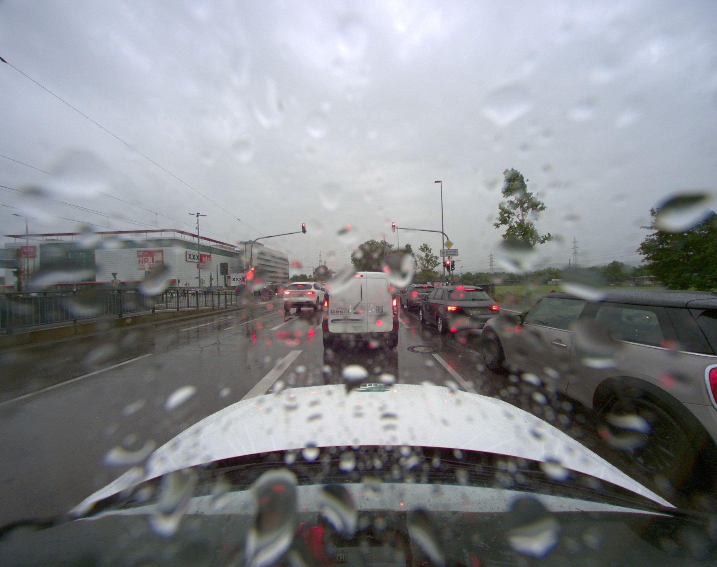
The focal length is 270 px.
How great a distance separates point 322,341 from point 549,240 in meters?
15.1

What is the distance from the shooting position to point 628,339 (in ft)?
8.95

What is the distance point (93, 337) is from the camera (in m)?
7.74

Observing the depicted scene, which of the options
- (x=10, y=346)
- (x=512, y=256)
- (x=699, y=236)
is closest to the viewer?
(x=10, y=346)

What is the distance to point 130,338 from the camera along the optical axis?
9.53 meters

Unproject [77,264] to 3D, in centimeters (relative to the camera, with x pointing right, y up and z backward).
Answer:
(-2057, 122, -1927)

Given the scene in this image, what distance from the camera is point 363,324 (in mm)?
5855

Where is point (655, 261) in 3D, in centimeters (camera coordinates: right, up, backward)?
(3611, 253, -3314)

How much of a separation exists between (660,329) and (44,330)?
1187 cm

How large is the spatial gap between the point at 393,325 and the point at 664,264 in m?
41.1

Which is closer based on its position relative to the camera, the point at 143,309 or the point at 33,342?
the point at 33,342

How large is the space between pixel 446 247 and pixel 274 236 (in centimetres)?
1485

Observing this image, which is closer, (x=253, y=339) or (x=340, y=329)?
(x=340, y=329)

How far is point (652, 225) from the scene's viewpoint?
102 ft

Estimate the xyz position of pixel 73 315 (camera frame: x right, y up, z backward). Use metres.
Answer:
(-8.38, -0.96, -7.76)

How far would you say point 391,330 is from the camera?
5.87 metres

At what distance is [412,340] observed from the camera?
596 centimetres

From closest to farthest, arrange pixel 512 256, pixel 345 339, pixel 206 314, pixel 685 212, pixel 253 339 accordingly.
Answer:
pixel 345 339 → pixel 206 314 → pixel 512 256 → pixel 253 339 → pixel 685 212

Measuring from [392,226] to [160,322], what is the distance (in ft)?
57.2

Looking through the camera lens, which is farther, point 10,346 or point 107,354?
point 107,354

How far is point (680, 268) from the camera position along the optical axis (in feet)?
90.2

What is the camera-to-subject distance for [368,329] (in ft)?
19.1

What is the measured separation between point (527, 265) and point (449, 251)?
7.26 metres
